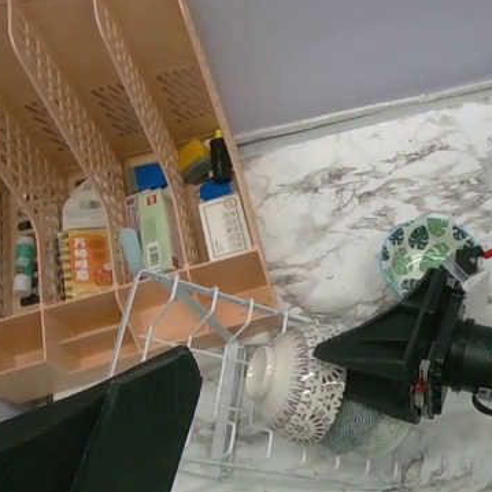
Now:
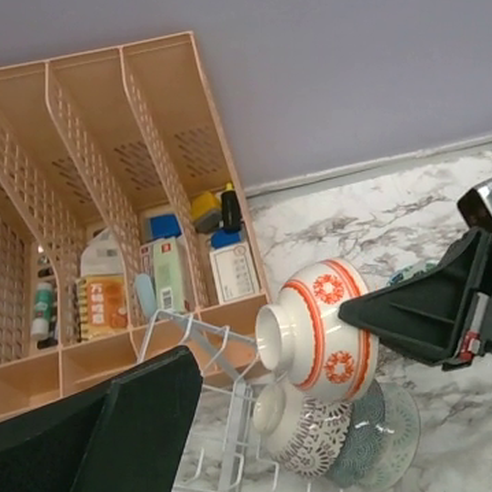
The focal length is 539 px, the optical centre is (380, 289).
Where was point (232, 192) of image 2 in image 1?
[221, 140]
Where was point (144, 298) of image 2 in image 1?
[130, 253]
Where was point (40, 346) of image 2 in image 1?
[23, 302]
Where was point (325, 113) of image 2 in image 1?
[320, 52]
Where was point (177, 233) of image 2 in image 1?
[163, 184]
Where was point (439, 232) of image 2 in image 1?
[441, 184]
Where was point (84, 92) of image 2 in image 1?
[54, 27]
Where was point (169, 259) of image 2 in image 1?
[155, 212]
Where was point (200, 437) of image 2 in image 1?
hidden
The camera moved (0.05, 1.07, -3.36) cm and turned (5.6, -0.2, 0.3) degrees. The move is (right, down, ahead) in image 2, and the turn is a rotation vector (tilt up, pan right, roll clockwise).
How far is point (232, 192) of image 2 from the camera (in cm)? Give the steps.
In image 1: (221, 140)
Lens distortion: small
With the camera's turn undone = (221, 140) rotated by (-5.6, 0.2, -0.3) degrees = (226, 196)
Parallax in x = 226 − 232 = -6 px, too small to triangulate
Depth by eye ≈ 78.9 cm
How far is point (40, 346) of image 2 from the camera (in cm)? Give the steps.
In image 1: (23, 302)
Lens distortion: small
With the camera's turn undone = (23, 302) rotated by (-5.6, 0.2, -0.3) degrees = (23, 357)
Parallax in x = 23 − 40 = -17 px
Pixels from centre = 23 − 380 = -357 px
Depth = (focal length × move right − pixels from centre × move ahead) ÷ parallax = (539 × 0.05 − (-357) × (-3.36)) ÷ (-17) = (26.95 − 1199.52) ÷ (-17) = -1172.57 ÷ (-17) = 69.0 cm
